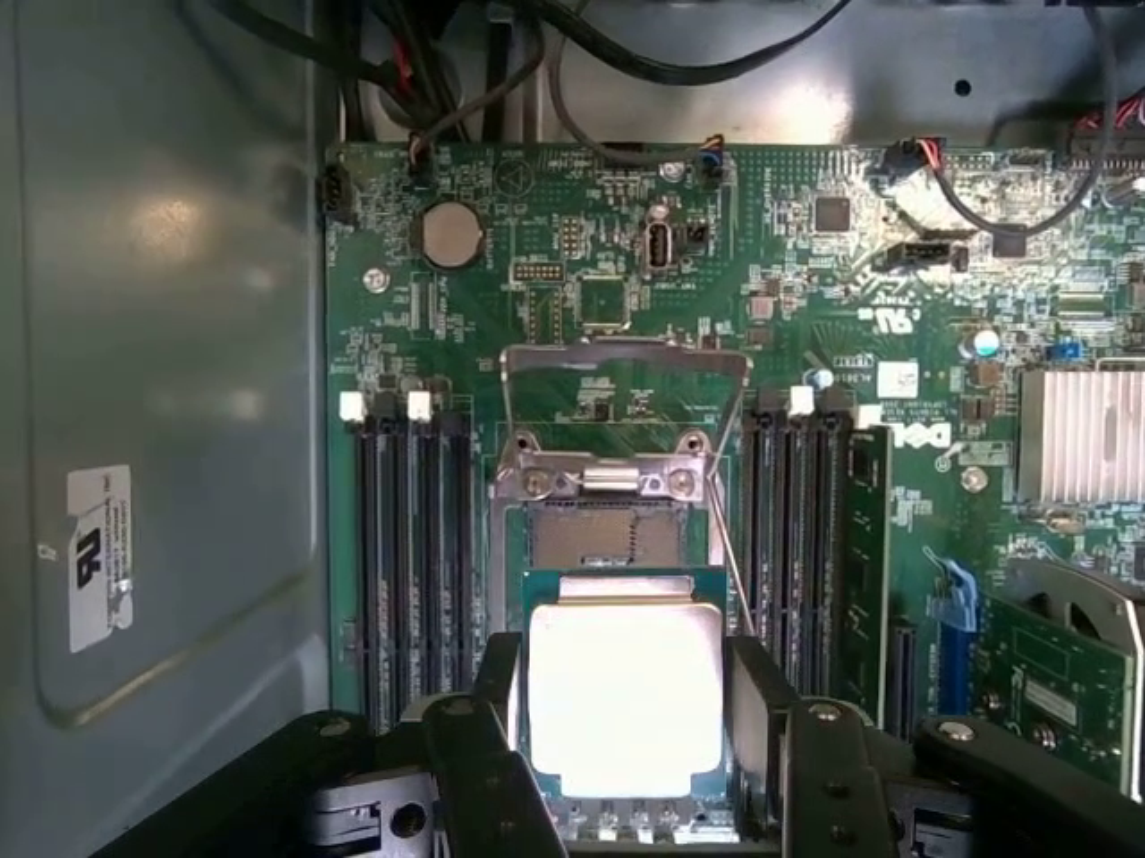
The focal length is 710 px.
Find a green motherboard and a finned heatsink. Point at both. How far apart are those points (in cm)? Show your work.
Green motherboard: at (888, 465), depth ≈ 19.8 cm
Finned heatsink: at (1083, 419), depth ≈ 21.9 cm
Difference across the image ≈ 7.3 cm
Depth difference = 21.9 - 19.8 = 2.1 cm
Straight-line distance = √(difference across the image² + depth difference²) = √(7.3² + 2.1²) = 7.6 cm
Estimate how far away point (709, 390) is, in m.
0.230
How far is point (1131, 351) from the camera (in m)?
0.230
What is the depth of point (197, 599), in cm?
15.5
